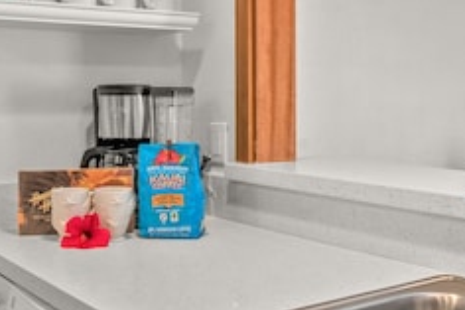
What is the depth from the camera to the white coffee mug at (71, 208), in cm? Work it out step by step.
Opposite edges: (58, 187), (58, 237)
Actual size across the view ≈ 11.7 cm
Apparent size = 237 - 187 = 50 px
Focal length ≈ 780 px
Depth = focal length * actual size / apparent size = 780 * 11.7 / 50 = 182.5 cm
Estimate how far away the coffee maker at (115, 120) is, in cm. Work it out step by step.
Opposite edges: (116, 83), (116, 166)
Actual size across the view ≈ 22.3 cm
Apparent size = 166 - 83 = 83 px
Depth = focal length * actual size / apparent size = 780 * 22.3 / 83 = 209.6 cm
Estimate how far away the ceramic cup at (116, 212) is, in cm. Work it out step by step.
Opposite edges: (112, 185), (112, 239)
Actual size across the view ≈ 12.8 cm
Apparent size = 239 - 185 = 54 px
Depth = focal length * actual size / apparent size = 780 * 12.8 / 54 = 184.9 cm
